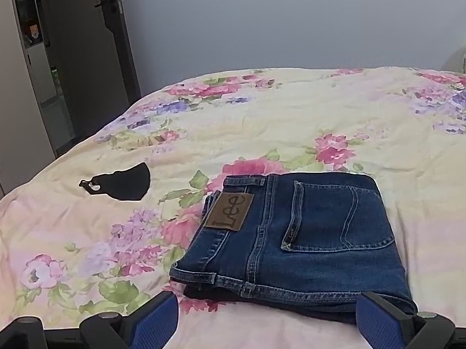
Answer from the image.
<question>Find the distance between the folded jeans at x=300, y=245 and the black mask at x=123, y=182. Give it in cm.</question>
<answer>Approximately 41.6 cm.</answer>
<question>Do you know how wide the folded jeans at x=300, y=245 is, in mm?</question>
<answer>263 mm wide.</answer>
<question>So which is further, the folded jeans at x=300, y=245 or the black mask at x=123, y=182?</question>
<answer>That would be the black mask.</answer>
